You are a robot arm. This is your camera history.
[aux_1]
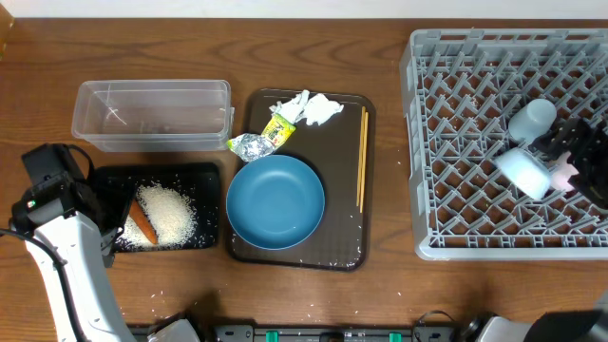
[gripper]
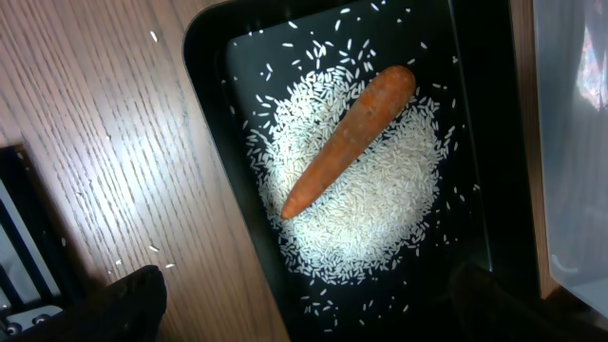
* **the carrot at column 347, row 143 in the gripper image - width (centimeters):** 2.3
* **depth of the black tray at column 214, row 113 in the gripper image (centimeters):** 19.4
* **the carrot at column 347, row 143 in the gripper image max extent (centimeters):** 13.0
